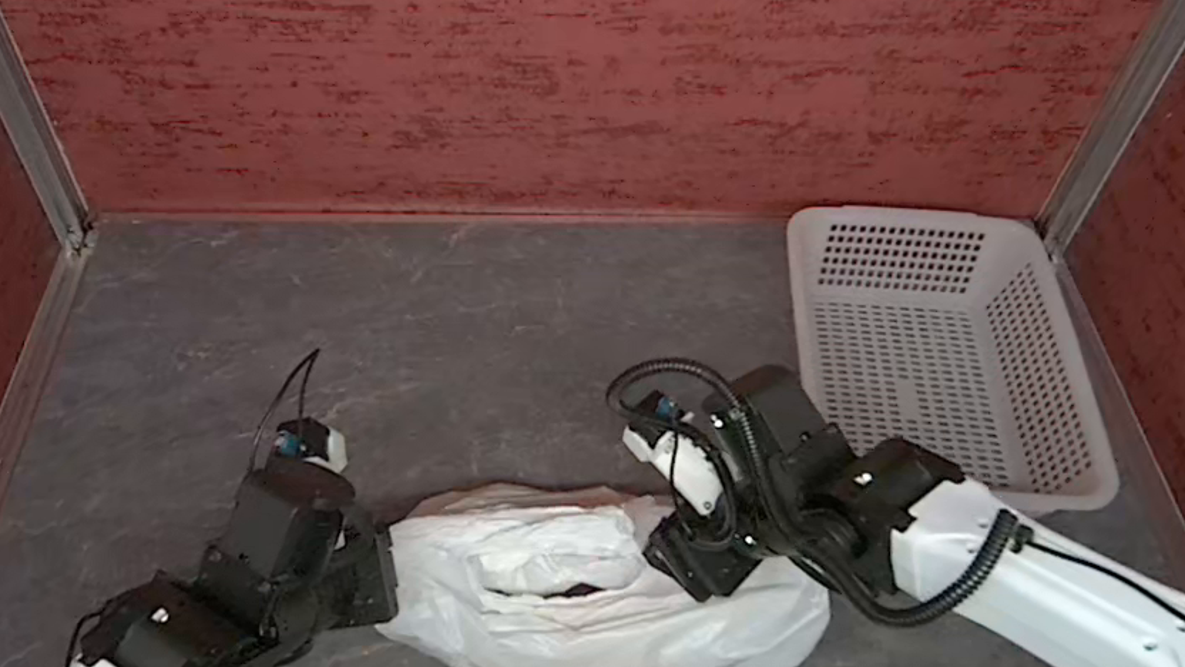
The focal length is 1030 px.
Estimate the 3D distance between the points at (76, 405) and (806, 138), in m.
0.850
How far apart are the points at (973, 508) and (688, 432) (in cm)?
23.1
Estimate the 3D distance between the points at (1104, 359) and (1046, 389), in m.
0.241
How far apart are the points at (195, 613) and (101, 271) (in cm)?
73.3
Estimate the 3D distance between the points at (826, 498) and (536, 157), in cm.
67.5
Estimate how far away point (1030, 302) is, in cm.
106.4
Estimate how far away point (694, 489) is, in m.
0.762
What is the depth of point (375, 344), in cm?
112.6
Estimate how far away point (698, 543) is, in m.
0.752
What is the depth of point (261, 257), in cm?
120.6
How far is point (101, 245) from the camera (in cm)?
122.4
